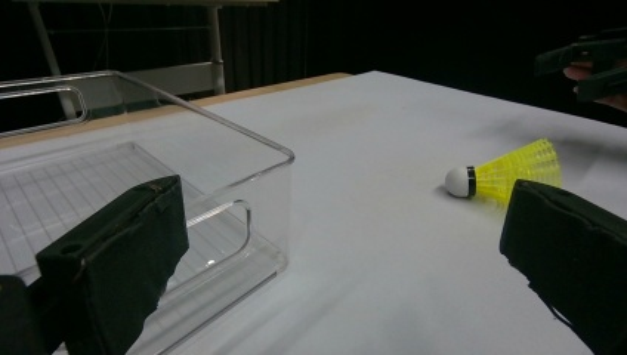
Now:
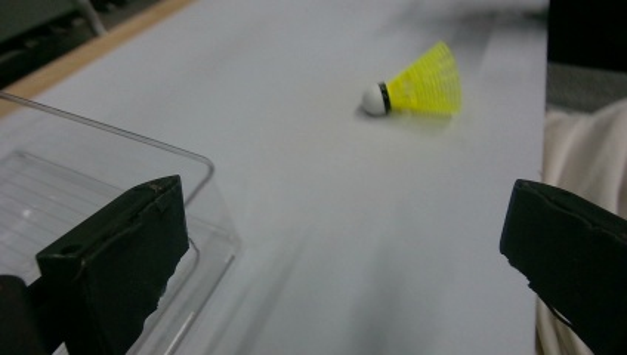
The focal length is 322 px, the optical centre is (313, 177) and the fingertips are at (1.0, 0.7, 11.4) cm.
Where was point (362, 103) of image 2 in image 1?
[444, 182]
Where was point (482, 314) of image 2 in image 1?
out of view
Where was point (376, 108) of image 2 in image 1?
[459, 188]
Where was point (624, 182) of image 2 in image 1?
out of view
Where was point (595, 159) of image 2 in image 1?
out of view
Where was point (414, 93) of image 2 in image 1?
[505, 180]
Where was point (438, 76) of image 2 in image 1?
[535, 167]
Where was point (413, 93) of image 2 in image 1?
[503, 180]
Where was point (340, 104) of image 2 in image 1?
[421, 181]
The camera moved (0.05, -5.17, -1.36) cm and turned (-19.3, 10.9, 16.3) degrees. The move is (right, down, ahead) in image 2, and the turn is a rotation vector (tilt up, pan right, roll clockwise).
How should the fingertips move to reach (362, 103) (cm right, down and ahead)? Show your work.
Same point in image 1: (444, 182)
Lens distortion: small
Without the rotation = (444, 182) rotated by (19.3, -10.9, -16.3) degrees = (364, 44)
Disparity in y = 44 - 103 = -59 px
Pixels from centre = 44 - 177 = -133 px
Depth = (focal length * move down - pixels from centre * move ahead) / disparity = (322 * (-5.17) - (-133) * (-1.36)) / (-59) = (-1664.74 - 180.88) / (-59) = -1845.62 / (-59) = 31.3 cm
Right of the camera = (x - centre x) * depth / focal length = (362 - 313) * 31.3 / 322 = 4.8 cm
Down from the camera = (y - centre y) * depth / focal length = (103 - 177) * 31.3 / 322 = -7.2 cm
Offset = (right, down, depth) - fingertips = (4.8, -7.2, 31.3) - (1.0, 0.7, 11.4) = (3.8, -7.9, 19.9) cm
Would the fingertips close on that exact spot? no
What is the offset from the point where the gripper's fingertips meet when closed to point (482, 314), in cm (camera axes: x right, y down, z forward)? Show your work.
Same point in image 1: out of view, so can't triangulate
Depth by eye ≈ 18.8 cm
Right of the camera ≈ 10.0 cm
Down from the camera ≈ 8.1 cm
Offset = (right, down, depth) - fingertips = (10.0, 8.1, 18.8) - (1.0, 0.7, 11.4) = (9.0, 7.4, 7.4) cm
Would the fingertips close on that exact spot? no
